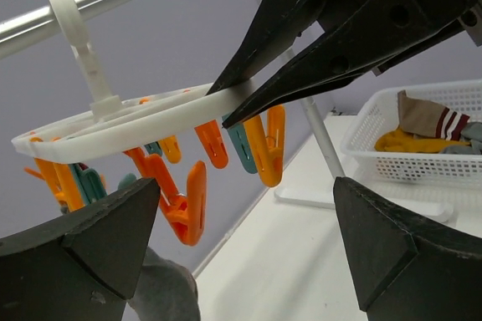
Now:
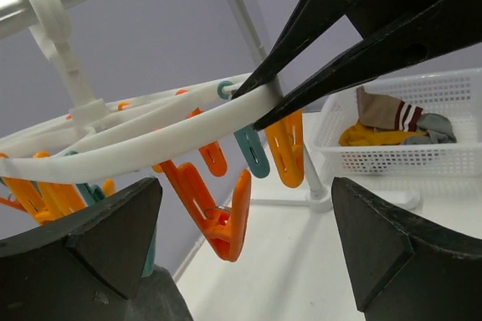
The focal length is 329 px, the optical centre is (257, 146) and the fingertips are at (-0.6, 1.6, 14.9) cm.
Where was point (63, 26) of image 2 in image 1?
[81, 33]
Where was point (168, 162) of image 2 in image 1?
[136, 151]
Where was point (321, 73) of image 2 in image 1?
[270, 79]
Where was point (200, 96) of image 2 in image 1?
[194, 95]
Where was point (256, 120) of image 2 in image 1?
[224, 119]
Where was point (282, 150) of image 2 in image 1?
[259, 151]
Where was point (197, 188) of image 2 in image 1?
[162, 176]
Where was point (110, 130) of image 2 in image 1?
[108, 122]
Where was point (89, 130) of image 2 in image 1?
[99, 121]
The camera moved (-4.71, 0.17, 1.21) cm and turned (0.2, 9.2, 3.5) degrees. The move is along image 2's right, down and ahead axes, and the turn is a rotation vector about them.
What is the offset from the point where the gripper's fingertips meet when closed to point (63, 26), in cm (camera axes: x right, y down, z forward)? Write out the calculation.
Match in image 1: (81, 33)
Lens distortion: small
Corrected for the turn = (81, 33) rotated by (-0.2, -9.2, -3.5) degrees = (-1, 36)
Shift in x = -1 - 63 = -64 px
Pixels from centre = -1 - 257 = -258 px
Depth = (focal length · move right - pixels from centre · move ahead) / shift = (329 · (-4.71) - (-258) · 1.21) / (-64) = (-1549.59 - (-312.18)) / (-64) = -1237.41 / (-64) = 19.3 cm
Right of the camera ≈ -11.5 cm
Down from the camera ≈ -7.2 cm
From the fingertips = (right, down, depth) - fingertips = (-11.5, -7.2, 19.3) - (-0.6, 1.6, 14.9) = (-10.9, -8.8, 4.4) cm
Would closing now pinch that exact spot? no
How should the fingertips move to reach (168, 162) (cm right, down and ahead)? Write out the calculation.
Match in image 1: (136, 151)
Lens distortion: small
Corrected for the turn = (136, 151) rotated by (-0.2, -9.2, -3.5) degrees = (72, 162)
Shift in x = 72 - 168 = -96 px
Pixels from centre = 72 - 257 = -185 px
Depth = (focal length · move right - pixels from centre · move ahead) / shift = (329 · (-4.71) - (-185) · 1.21) / (-96) = (-1549.59 - (-223.85)) / (-96) = -1325.74 / (-96) = 13.8 cm
Right of the camera = (x - centre x) · depth / focal length = (168 - 257) · 13.8 / 329 = -3.7 cm
Down from the camera = (y - centre y) · depth / focal length = (162 - 146) · 13.8 / 329 = 0.7 cm
From the fingertips = (right, down, depth) - fingertips = (-3.7, 0.7, 13.8) - (-0.6, 1.6, 14.9) = (-3.1, -0.9, -1.1) cm
Would closing now pinch that exact spot? maybe
